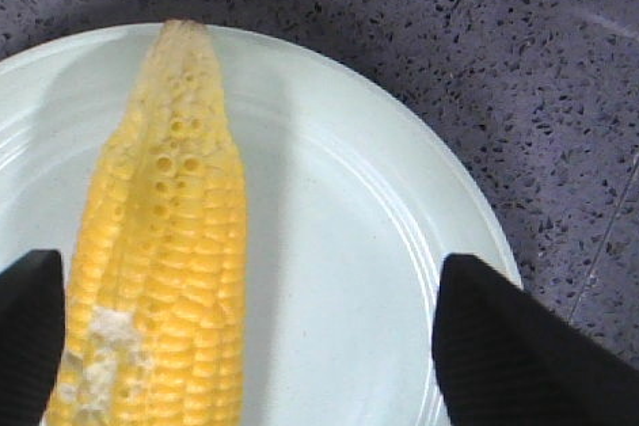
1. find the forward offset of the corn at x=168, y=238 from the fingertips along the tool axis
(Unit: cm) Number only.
2.6
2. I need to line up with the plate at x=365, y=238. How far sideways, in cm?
right 3.1
